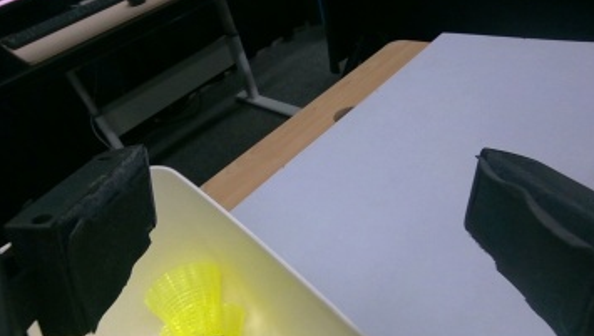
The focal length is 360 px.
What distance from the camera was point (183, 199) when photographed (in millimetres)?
259

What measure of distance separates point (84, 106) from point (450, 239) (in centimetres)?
152.7

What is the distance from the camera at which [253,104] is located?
2.01m

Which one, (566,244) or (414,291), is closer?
(566,244)

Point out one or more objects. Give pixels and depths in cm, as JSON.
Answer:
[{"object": "yellow shuttlecocks", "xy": [203, 330], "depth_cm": 26.3}]

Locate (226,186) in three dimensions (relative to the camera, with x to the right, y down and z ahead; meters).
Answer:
(-0.094, 0.025, 0.483)

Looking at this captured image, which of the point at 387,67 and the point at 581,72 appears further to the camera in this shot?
the point at 387,67

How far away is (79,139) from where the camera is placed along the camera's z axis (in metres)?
1.47

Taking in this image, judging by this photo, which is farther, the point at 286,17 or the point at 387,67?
the point at 286,17

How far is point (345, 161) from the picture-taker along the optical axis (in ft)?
1.45

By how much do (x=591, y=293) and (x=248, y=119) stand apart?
189.5cm

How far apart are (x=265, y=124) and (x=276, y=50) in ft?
2.99

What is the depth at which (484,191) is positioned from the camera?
0.09 metres

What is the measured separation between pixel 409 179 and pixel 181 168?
1.48 m

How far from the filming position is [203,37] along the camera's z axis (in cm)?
178.8

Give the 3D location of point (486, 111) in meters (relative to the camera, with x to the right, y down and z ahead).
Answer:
(0.230, -0.069, 0.451)

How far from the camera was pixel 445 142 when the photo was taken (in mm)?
425

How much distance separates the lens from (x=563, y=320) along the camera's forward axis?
0.07m
